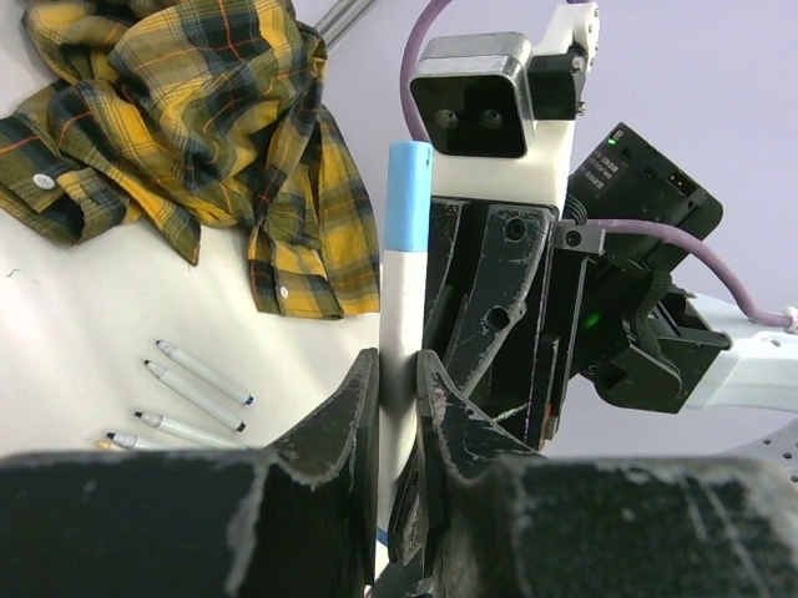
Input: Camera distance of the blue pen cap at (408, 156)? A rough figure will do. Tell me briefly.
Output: About 0.13m.
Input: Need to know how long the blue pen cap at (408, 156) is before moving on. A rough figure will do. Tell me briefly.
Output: Maybe 0.03m.
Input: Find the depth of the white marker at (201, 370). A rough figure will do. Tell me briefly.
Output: Maybe 0.36m.
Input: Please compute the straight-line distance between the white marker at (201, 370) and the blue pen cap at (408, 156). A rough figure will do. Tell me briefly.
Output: Around 0.29m, point to point.
